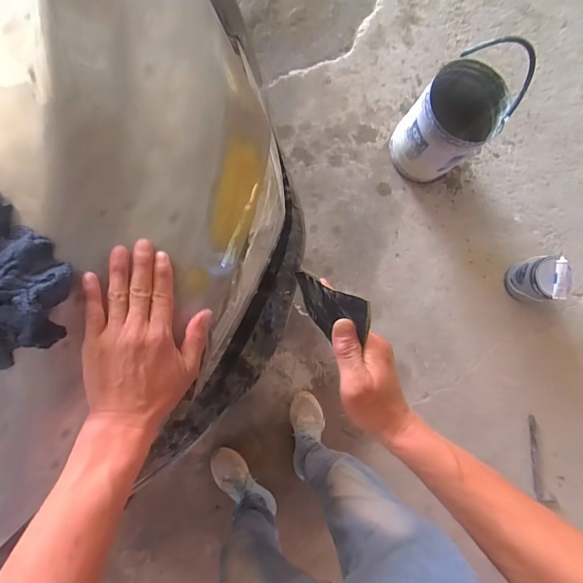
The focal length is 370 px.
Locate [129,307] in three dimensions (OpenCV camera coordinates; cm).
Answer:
(-16.2, 1.6, 36.9)

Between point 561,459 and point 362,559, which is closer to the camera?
point 362,559

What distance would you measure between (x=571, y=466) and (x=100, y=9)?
197.4cm

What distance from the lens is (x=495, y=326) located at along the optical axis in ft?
5.039

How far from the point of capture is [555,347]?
5.061 ft

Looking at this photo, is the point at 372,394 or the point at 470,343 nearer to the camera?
the point at 372,394

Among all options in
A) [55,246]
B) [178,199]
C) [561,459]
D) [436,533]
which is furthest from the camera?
[561,459]

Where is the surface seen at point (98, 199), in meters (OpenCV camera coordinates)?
(-0.194, -0.092, 0.371)

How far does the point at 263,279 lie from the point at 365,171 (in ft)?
3.198

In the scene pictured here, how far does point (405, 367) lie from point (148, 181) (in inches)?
51.72

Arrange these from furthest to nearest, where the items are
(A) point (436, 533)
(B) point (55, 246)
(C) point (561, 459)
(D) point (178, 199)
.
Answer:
(C) point (561, 459) → (A) point (436, 533) → (D) point (178, 199) → (B) point (55, 246)

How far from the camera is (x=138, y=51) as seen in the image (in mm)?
393

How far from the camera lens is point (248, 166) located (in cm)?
44.1

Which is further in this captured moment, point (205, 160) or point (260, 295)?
point (260, 295)

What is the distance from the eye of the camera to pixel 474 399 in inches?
58.27

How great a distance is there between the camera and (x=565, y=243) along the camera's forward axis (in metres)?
1.645

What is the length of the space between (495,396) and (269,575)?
3.767 ft

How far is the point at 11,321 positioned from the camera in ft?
1.063

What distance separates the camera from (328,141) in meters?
1.497

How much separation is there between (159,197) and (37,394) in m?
0.229

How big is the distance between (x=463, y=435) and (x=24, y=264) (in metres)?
1.551

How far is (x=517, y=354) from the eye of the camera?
1.525 metres

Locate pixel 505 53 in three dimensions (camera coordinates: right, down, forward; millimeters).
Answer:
(947, -1056, 1642)
